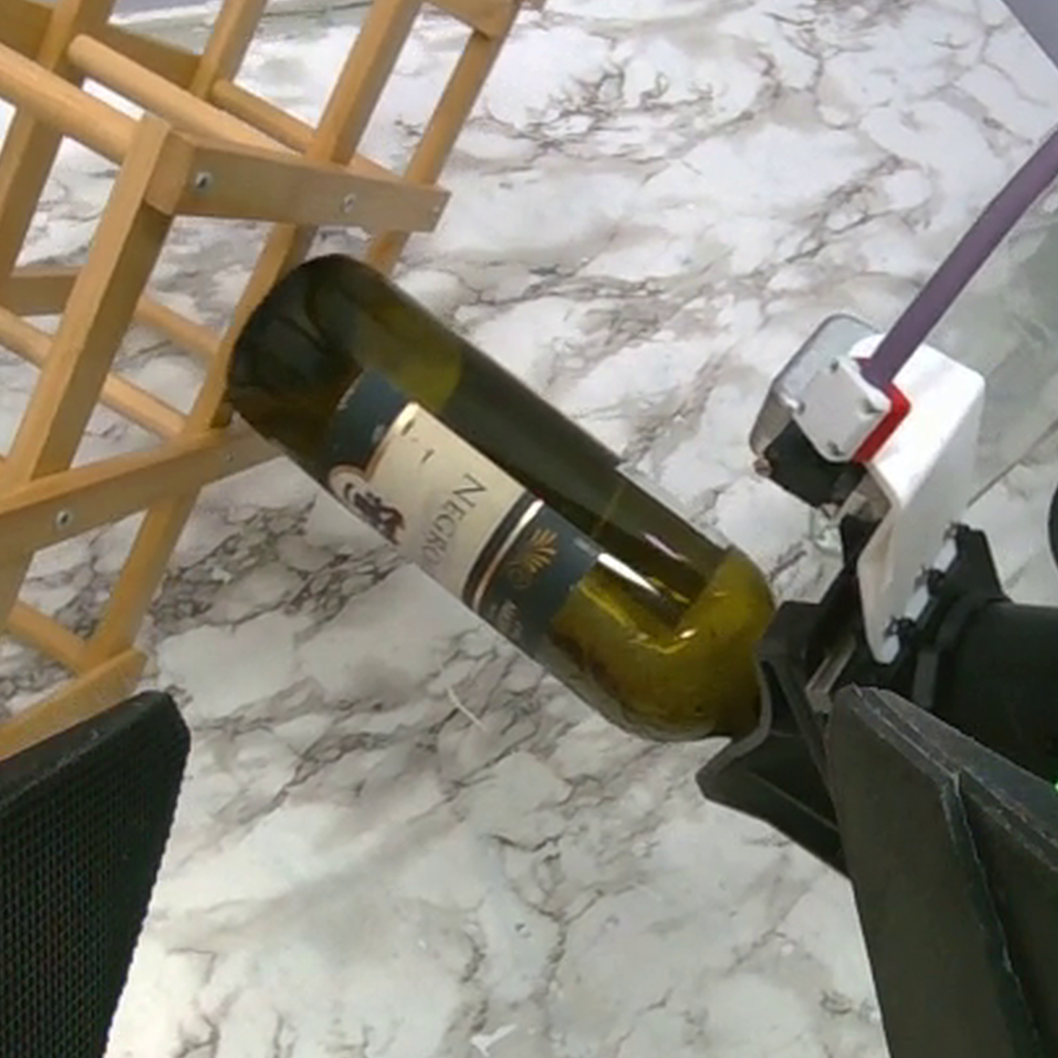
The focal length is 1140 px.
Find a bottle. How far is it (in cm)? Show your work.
Position in the image: (620, 596)
Edge pixels: (448, 589), (574, 426)
Span in the image = √((574 − 448)² + (589 − 426)²) = 206 px
Actual span ≈ 6.6 cm
Depth = focal length × actual span ÷ span in the image = 1140 × 6.6 ÷ 206 = 36.5 cm
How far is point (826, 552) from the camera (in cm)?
56.3
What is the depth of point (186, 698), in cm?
46.8
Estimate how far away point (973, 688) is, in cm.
29.4
